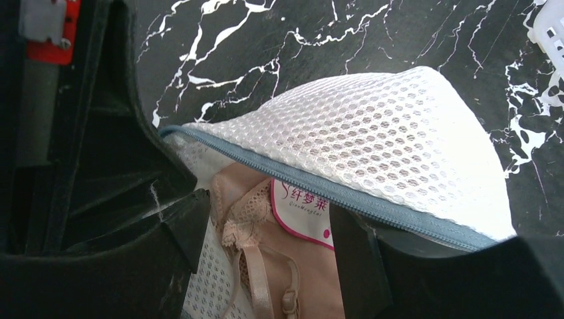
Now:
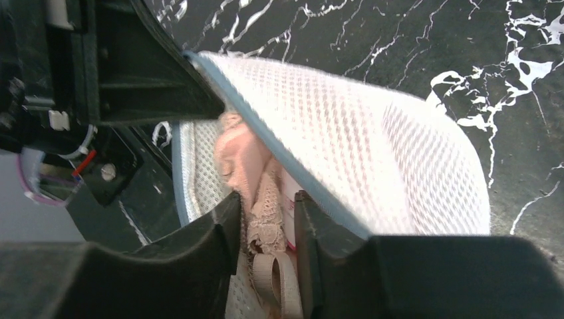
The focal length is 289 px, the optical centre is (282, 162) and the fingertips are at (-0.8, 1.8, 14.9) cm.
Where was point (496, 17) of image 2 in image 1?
[497, 81]
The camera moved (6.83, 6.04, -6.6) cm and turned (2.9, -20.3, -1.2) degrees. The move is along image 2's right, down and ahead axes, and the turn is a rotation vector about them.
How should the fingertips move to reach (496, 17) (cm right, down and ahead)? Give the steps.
In image 1: (497, 81)
Lens distortion: small
Without the rotation = (497, 81) rotated by (-2.9, 20.3, 1.2) degrees = (722, 71)
Shift in x = 722 - 496 = 226 px
Pixels from centre = 722 - 282 = 440 px
Depth = (focal length × move right - pixels from centre × move ahead) / shift = (289 × 6.83 - 440 × (-6.6)) / 226 = (1973.87 - (-2904)) / 226 = 4877.87 / 226 = 21.6 cm
Right of the camera ≈ 16.2 cm
Down from the camera ≈ -11.0 cm
Offset = (right, down, depth) - fingertips = (16.2, -11.0, 21.6) - (-0.8, 1.8, 14.9) = (17.0, -12.8, 6.7) cm
Between the fingers? no
